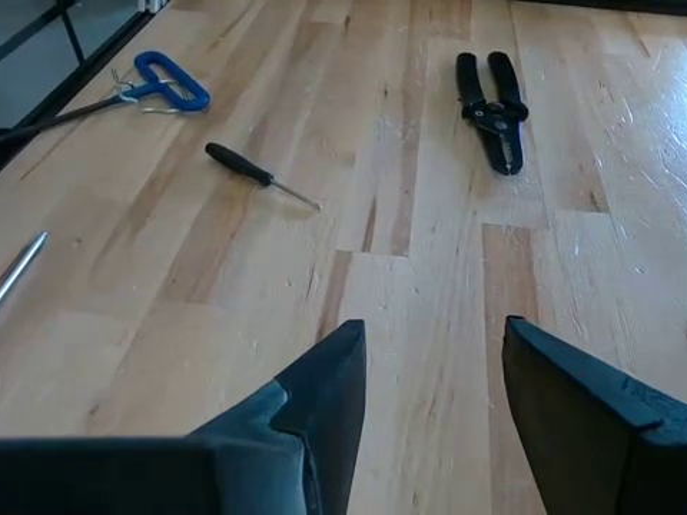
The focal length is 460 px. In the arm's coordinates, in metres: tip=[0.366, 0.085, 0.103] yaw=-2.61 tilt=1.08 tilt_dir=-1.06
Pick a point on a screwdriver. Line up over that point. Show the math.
Screwdriver: pixel (231, 159)
Where the gripper would land: (408, 482)
Error right in the image ≈ -0.116 m
Error up in the image ≈ 0.197 m
Image right, in the arm's axes = (cos(yaw), sin(yaw)) = (cos(-2.61), sin(-2.61)) = (-0.862, -0.507)
Image up, in the arm's axes = (-sin(yaw), cos(yaw)) = (0.507, -0.862)
Move = error right × image right + error up × image up = -0.116 × (-0.862, -0.507) + 0.197 × (0.507, -0.862) = (0.200, -0.111) m
Target = tip + move = (0.366, 0.085) + (0.200, -0.111) = (0.566, -0.026) m
Length of the move = √(0.200² + (-0.111)²) = 0.229 m
Lined up already (within 0.02 m)? 0.229 ≥ 0.02, so no
